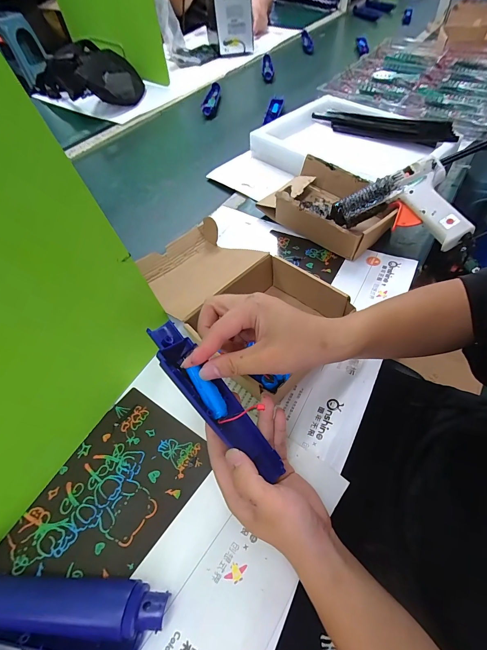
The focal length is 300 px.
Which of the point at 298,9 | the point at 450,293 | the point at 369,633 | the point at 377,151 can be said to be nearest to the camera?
the point at 369,633

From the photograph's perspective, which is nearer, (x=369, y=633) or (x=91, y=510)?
(x=369, y=633)

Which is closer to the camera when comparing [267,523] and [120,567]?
[267,523]

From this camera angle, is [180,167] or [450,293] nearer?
[450,293]

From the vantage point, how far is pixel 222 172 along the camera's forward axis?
0.661m

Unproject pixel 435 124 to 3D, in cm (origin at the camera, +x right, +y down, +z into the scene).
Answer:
(38.8, -39.0, 60.2)

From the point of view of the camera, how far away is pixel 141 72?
3.103ft

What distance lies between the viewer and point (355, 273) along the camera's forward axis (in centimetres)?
45.8

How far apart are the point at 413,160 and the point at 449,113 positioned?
18.9 cm

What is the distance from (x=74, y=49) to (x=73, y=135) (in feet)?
0.782

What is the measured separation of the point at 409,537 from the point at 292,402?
24.1cm

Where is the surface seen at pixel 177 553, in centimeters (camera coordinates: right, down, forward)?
(-6.0, 21.4, 25.7)

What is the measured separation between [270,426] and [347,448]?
0.101 meters

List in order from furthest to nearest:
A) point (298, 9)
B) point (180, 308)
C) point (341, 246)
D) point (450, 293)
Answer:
point (298, 9)
point (341, 246)
point (180, 308)
point (450, 293)

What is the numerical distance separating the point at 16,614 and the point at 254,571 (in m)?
0.187

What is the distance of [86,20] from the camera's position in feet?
3.049

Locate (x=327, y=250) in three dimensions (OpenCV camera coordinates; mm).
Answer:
(143, -116, 491)

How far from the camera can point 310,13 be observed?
1443 millimetres

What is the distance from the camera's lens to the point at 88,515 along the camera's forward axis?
0.945ft

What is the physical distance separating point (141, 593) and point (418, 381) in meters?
0.459

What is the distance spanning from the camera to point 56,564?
0.268 metres

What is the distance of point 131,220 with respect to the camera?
0.615 metres

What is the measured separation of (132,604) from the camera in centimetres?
22.6
